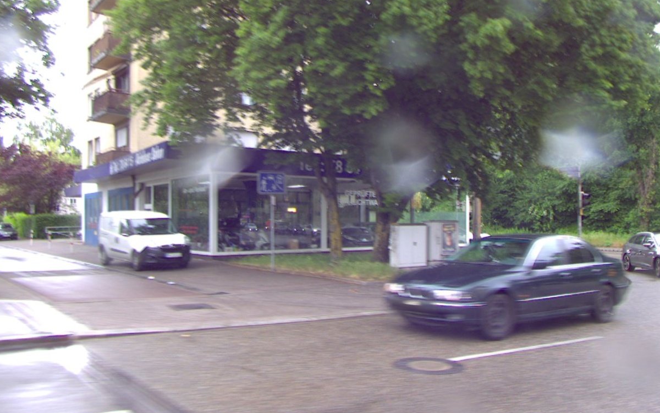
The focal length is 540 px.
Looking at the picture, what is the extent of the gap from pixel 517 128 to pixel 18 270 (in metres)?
16.6

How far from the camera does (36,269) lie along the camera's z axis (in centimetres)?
1508

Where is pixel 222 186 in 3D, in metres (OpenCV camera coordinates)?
(-6.83, -1.20, 34.04)

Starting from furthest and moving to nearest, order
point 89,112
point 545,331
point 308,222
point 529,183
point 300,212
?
point 529,183 → point 300,212 → point 308,222 → point 89,112 → point 545,331

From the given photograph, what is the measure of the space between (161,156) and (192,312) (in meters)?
11.8

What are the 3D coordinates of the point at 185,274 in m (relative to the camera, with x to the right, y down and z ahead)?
(-3.85, 1.74, 14.24)

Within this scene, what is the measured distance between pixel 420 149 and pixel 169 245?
8142 millimetres

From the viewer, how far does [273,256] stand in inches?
673

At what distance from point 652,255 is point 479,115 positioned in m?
8.46

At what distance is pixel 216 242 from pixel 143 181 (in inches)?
312

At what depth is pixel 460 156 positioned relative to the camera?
16436 mm

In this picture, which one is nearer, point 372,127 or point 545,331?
point 545,331

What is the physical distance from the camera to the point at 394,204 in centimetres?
1622

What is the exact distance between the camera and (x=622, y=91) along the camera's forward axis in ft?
42.1

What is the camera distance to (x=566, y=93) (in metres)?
11.8

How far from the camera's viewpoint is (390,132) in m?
14.5

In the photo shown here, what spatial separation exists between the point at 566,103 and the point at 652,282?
6624 millimetres

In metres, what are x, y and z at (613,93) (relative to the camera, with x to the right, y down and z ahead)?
(6.44, -2.45, 12.66)

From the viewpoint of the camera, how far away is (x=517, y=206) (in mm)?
49162

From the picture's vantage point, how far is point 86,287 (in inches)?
435

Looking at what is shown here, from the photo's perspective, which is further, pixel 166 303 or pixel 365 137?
pixel 365 137

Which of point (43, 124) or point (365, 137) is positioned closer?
point (365, 137)

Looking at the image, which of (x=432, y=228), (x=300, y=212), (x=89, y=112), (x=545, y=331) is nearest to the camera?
(x=545, y=331)
